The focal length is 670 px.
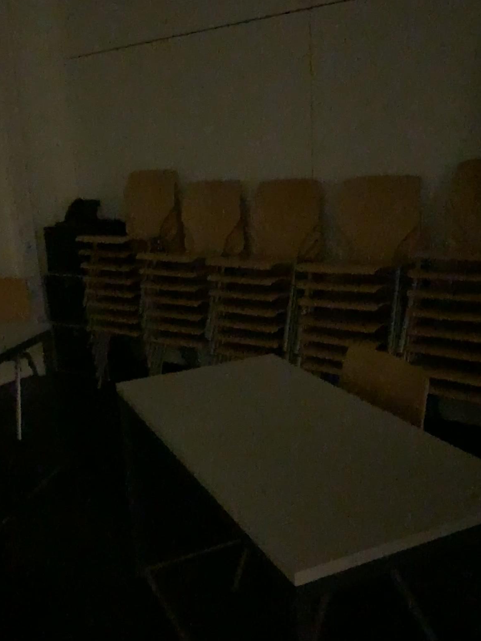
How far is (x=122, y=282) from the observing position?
13.0 ft

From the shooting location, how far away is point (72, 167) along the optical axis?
4.72m

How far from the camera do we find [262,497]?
1.43 m

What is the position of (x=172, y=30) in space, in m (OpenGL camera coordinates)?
(-0.41, 1.75, -4.02)

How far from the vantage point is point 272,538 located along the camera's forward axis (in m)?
1.26

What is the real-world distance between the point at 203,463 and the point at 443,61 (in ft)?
7.67

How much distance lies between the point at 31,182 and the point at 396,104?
2.60m

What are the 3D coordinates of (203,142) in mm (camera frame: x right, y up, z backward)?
(-226, 1080, -4053)

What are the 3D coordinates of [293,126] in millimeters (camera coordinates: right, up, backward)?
(288, 1050, -3631)

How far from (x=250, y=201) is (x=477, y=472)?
2621 millimetres

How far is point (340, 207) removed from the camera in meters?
3.52

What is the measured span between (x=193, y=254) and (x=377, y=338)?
1.28 metres

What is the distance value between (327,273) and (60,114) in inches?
100

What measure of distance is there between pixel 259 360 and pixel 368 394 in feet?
1.48

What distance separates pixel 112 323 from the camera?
411 centimetres

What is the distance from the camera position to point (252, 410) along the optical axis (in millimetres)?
1906

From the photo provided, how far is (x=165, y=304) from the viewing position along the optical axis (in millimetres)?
3844

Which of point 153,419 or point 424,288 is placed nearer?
point 153,419

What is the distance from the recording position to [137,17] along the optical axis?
416 cm
